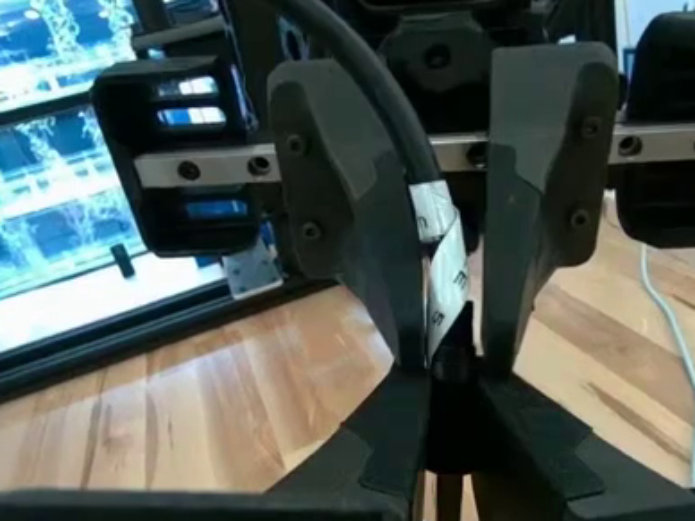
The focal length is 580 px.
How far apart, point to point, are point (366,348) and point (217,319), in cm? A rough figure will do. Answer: 18 cm
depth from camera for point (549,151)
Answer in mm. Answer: 129 mm
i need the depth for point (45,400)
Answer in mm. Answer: 532 mm
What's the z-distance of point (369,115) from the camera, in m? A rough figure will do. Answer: 0.14 m
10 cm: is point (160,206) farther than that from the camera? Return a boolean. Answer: true
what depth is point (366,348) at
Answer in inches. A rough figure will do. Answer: 19 in
